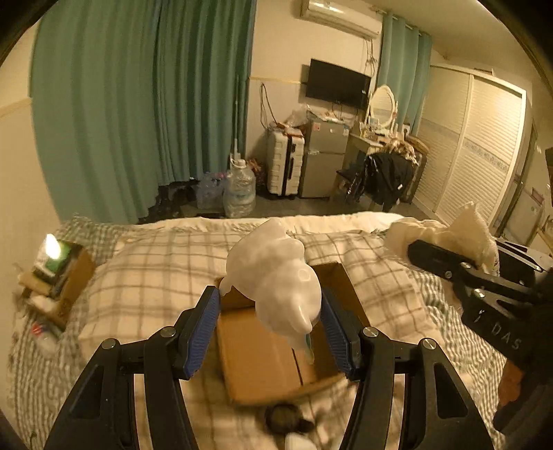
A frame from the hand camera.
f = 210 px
Depth to the spot at <123, 292>, please.
Around 30.4 centimeters.
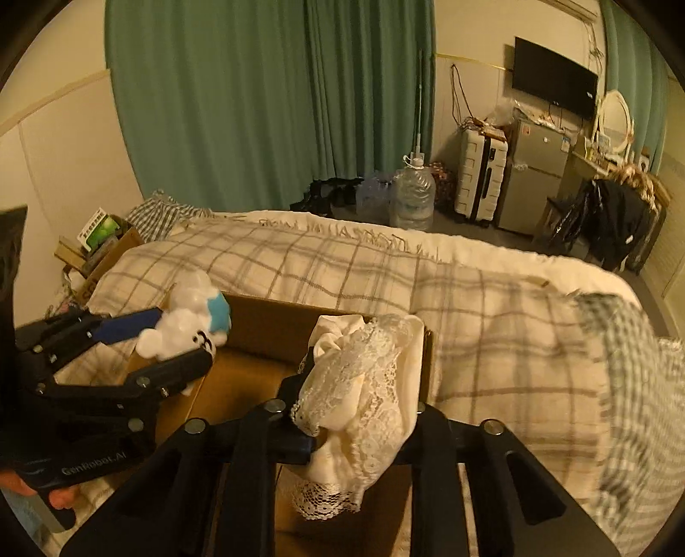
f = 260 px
Depth to the spot at <415, 195>, please.
Around 140.8 centimeters.
